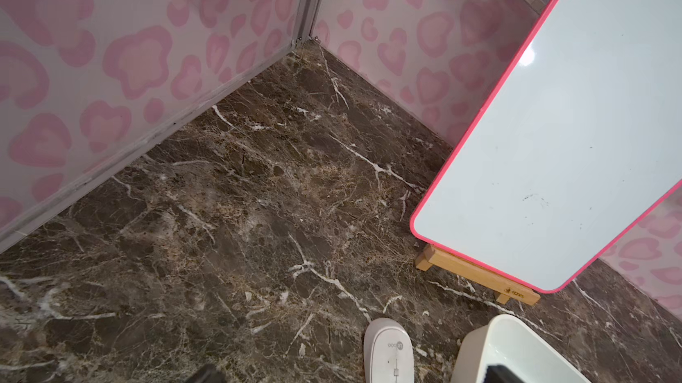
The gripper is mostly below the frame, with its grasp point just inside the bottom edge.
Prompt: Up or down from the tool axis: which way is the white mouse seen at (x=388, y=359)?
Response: down

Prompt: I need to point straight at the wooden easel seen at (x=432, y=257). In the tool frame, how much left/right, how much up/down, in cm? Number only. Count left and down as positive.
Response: [-10.5, 11.7]

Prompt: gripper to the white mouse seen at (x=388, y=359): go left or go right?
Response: right

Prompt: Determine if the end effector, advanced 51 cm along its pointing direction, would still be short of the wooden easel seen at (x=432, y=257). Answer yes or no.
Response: No.

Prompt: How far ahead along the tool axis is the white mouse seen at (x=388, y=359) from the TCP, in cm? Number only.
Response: 14.8

